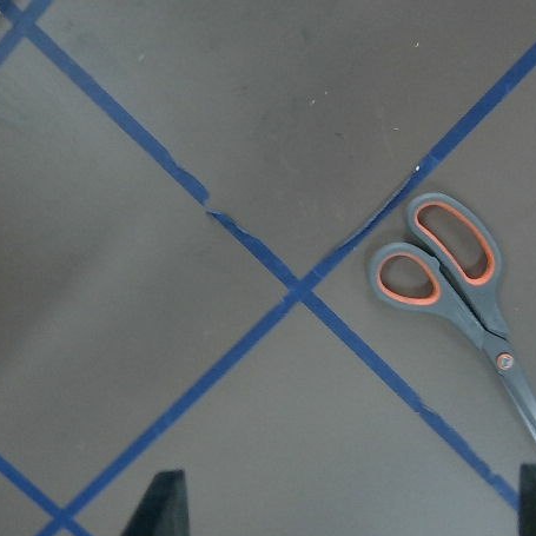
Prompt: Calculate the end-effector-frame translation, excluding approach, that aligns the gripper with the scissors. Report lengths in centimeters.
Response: 8.6cm to the right / 2.9cm up.

